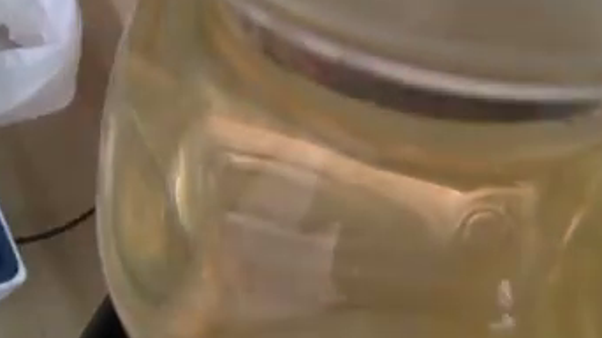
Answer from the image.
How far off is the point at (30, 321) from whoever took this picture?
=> ~44.3 centimetres
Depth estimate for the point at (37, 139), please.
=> ~52.8 centimetres
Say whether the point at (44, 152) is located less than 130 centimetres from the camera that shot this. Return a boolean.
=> True
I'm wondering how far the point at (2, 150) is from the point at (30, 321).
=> ~15.1 centimetres
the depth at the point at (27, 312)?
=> ~44.4 centimetres
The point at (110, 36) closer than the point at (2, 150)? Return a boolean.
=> False
